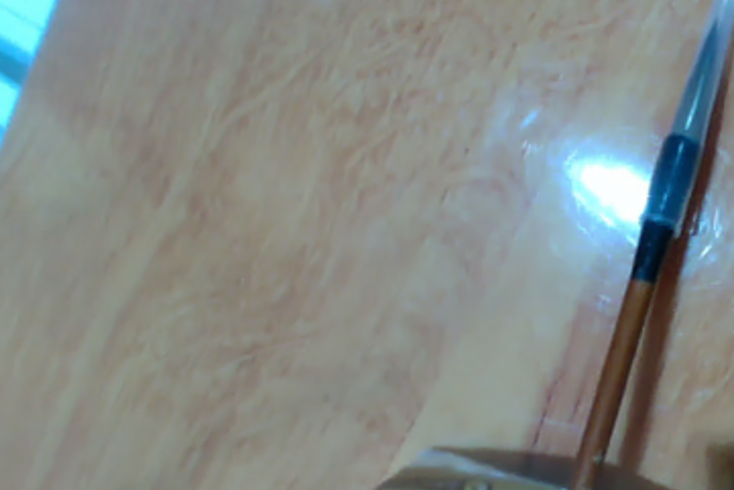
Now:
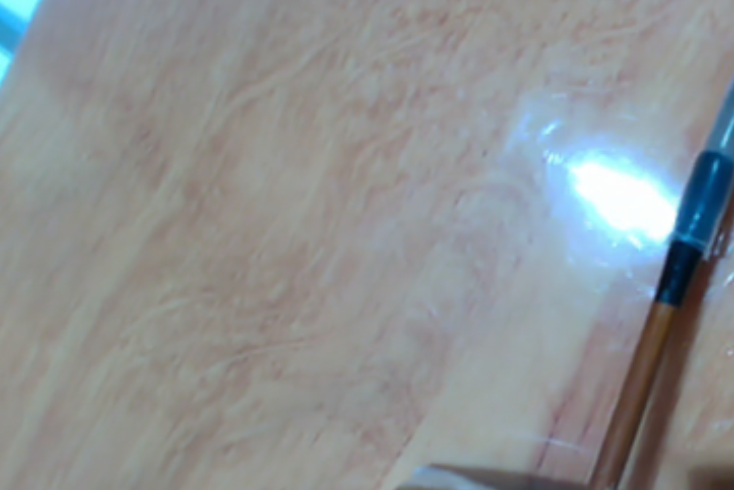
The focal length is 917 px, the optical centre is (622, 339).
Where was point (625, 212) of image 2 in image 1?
[600, 197]
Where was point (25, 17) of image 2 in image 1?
[29, 50]
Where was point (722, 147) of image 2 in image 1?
[686, 130]
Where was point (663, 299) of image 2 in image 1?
[639, 277]
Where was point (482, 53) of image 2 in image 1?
[458, 56]
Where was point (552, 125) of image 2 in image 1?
[527, 119]
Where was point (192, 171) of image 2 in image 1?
[193, 185]
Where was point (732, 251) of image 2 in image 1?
[704, 228]
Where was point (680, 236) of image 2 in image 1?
[651, 217]
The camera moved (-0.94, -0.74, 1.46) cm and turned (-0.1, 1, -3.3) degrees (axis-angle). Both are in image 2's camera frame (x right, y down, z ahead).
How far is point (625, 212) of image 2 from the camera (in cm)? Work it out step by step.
In image 1: (600, 197)
Lens distortion: small
Without the rotation = (600, 197) rotated by (0.1, -1, 3.3) degrees = (592, 194)
Disparity in x = 592 − 625 = -33 px
Pixels from centre = 592 − 622 = -30 px
Depth = (focal length × move right − pixels from centre × move ahead) ÷ disparity = (917 × (-0.94) − (-30) × 1.46) ÷ (-33) = (-861.98 − (-43.8)) ÷ (-33) = -818.18 ÷ (-33) = 24.8 cm
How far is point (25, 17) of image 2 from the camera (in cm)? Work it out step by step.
In image 1: (29, 50)
Lens distortion: small
Without the rotation = (29, 50) rotated by (0.1, -1, 3.3) degrees = (24, 10)
Disparity in y = 10 − 17 = -7 px, too small to triangulate
Estimated depth ≈ 28.2 cm
